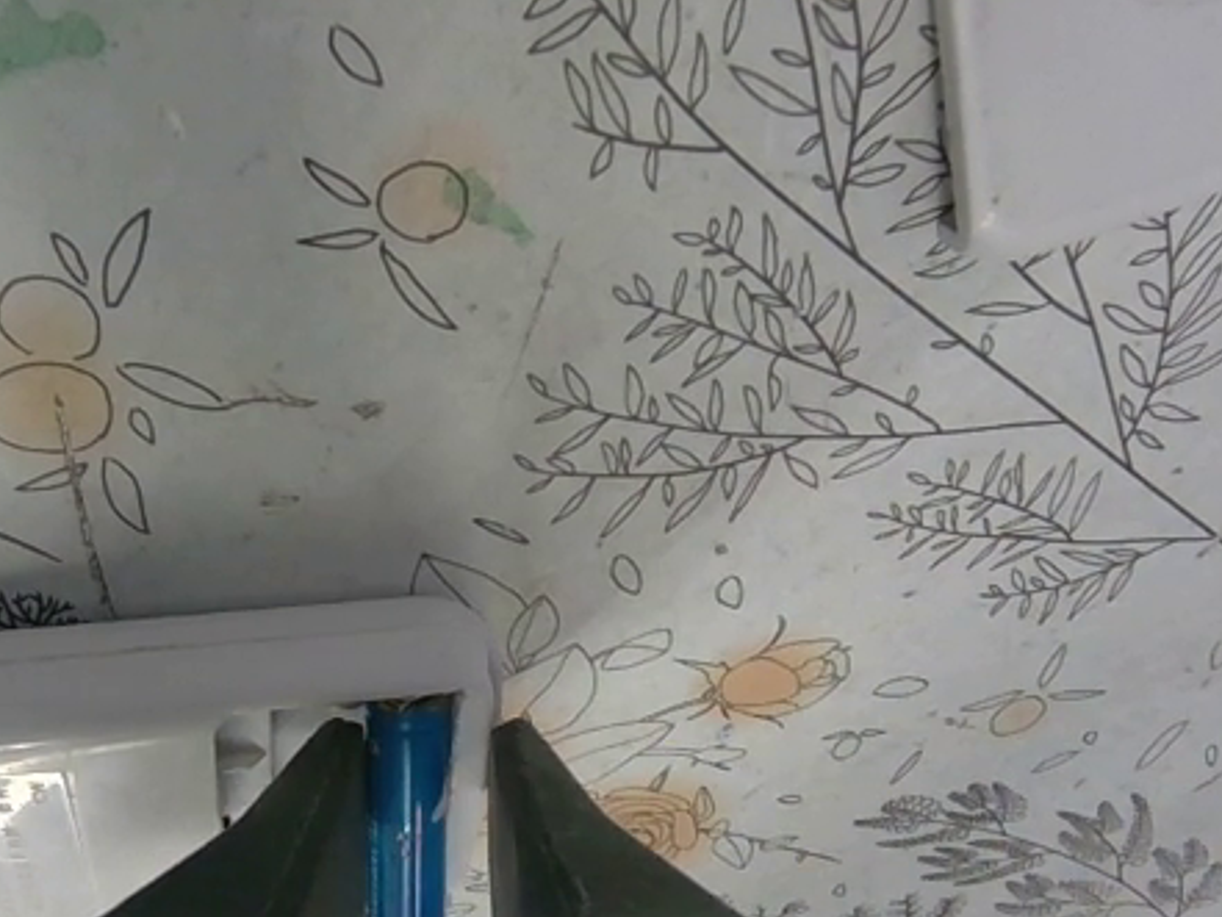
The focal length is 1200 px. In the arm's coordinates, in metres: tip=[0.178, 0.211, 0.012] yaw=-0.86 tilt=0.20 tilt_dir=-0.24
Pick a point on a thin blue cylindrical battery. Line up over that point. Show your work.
Thin blue cylindrical battery: at (408, 724)
Going straight down, the gripper lands at: (426, 745)
Offset right in the picture ≈ -0.003 m
Offset up in the picture ≈ 0.010 m
Picture right, in the arm's axes = (cos(yaw), sin(yaw)) = (cos(-0.86), sin(-0.86)) = (0.652, -0.758)
Picture up, in the arm's axes = (-sin(yaw), cos(yaw)) = (0.758, 0.652)
Move = offset right * picture right + offset up * picture up = -0.003 * (0.652, -0.758) + 0.010 * (0.758, 0.652) = (0.006, 0.009) m
Target = tip + move = (0.178, 0.211) + (0.006, 0.009) = (0.184, 0.220) m
Distance to move = sqrt(0.006^2 + 0.009^2) = 0.011 m
Lined up before moving (within 0.02 m)? 0.011 < 0.02, so yes
